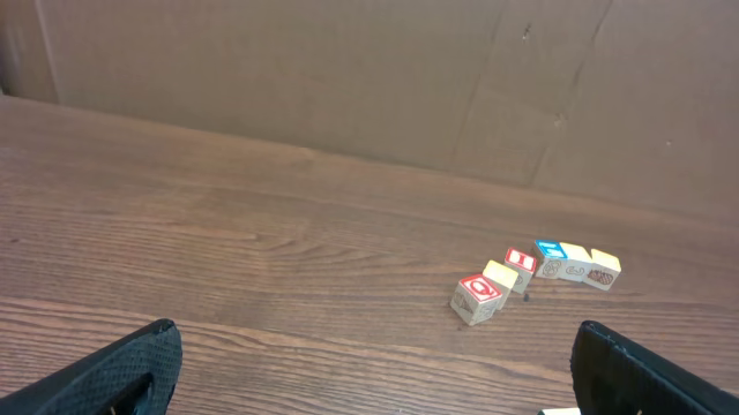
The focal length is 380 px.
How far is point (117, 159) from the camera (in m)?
0.470
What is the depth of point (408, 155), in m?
0.617
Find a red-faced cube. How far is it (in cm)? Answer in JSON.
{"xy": [476, 297], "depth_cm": 32.3}
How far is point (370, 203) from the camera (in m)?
0.487
